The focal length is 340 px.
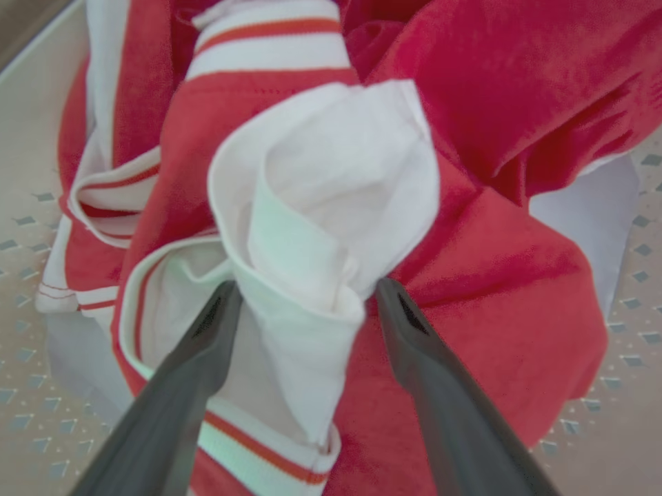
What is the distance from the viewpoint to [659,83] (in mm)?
118

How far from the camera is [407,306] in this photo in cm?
9.1

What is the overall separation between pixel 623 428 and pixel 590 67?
0.426ft

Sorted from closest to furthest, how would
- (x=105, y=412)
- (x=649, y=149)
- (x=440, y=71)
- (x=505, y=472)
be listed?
1. (x=505, y=472)
2. (x=440, y=71)
3. (x=649, y=149)
4. (x=105, y=412)

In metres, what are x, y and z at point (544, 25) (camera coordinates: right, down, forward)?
(0.068, -0.071, 0.112)

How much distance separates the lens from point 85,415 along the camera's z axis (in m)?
0.162

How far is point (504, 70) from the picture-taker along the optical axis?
11.9 cm

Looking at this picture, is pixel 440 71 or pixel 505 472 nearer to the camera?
pixel 505 472

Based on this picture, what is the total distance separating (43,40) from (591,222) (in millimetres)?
232

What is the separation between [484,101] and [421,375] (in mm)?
100

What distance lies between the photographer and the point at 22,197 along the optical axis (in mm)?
130

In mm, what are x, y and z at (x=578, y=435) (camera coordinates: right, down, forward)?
(98, 75, 134)

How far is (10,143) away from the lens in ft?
0.368

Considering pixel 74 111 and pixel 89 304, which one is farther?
pixel 89 304

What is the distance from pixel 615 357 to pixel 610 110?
0.098 m

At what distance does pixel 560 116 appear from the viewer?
122mm

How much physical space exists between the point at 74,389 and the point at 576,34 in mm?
263

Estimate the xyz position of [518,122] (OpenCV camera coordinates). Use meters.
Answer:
(0.066, -0.045, 0.125)

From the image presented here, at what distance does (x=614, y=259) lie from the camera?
0.163 meters

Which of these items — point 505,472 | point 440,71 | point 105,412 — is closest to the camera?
point 505,472

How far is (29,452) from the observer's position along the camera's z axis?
128 millimetres

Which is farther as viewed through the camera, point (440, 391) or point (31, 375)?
point (31, 375)
